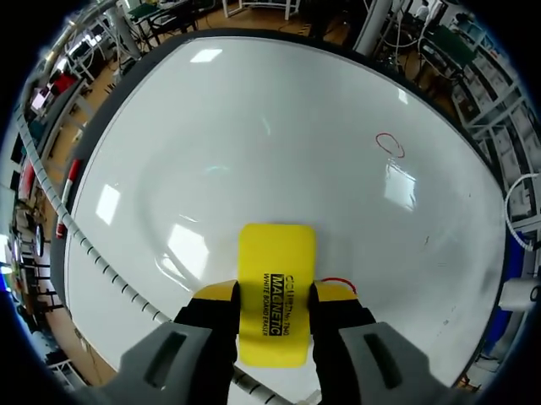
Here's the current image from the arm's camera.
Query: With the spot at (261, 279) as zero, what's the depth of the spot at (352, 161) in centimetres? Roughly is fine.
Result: about 5 centimeters
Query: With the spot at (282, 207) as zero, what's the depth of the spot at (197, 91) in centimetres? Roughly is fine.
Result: about 3 centimeters
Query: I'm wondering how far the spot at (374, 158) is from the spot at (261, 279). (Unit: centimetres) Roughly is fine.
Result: about 15 centimeters
